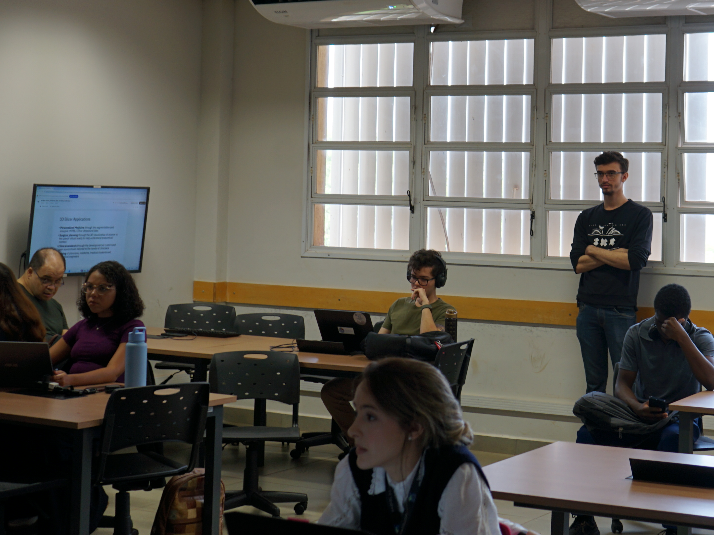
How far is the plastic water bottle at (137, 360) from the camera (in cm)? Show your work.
Edge pixels: (134, 327), (139, 386)
True span ≈ 26.9 cm
Apparent span = sqrt((139 - 134)^2 + (386 - 327)^2) = 59 px
Focal length ≈ 1390 px
Distance from the camera = focal length * true span / apparent span = 1390 * 26.9 / 59 = 633.7 cm
